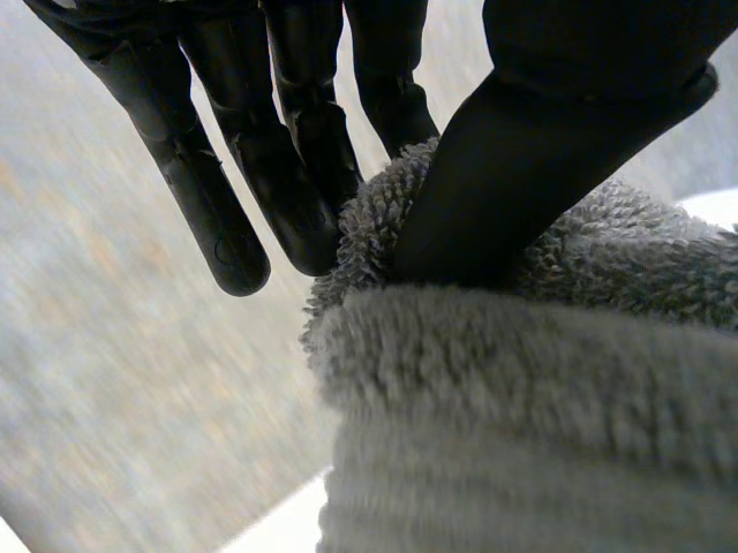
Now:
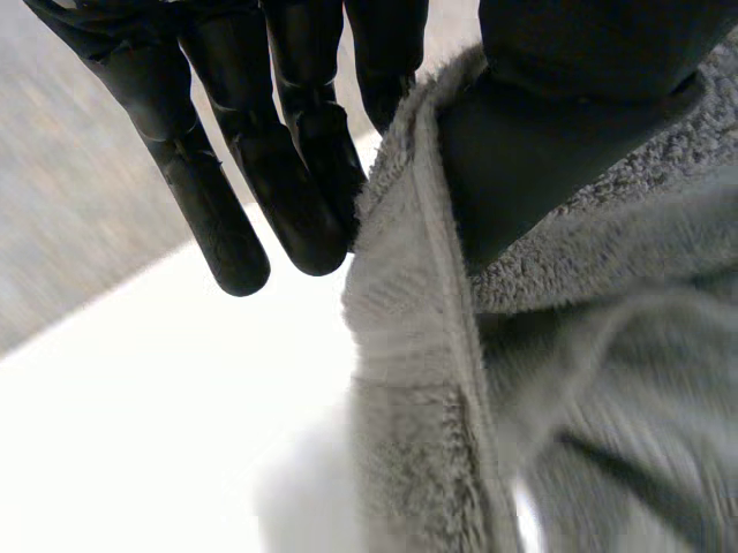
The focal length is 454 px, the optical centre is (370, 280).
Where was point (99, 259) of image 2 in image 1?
[252, 495]
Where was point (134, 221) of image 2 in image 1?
[280, 460]
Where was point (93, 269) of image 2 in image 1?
[247, 504]
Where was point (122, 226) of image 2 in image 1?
[271, 464]
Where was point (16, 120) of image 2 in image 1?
[203, 390]
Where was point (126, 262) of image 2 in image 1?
[272, 496]
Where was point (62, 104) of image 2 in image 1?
[234, 373]
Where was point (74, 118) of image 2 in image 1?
[241, 382]
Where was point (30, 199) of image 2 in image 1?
[206, 450]
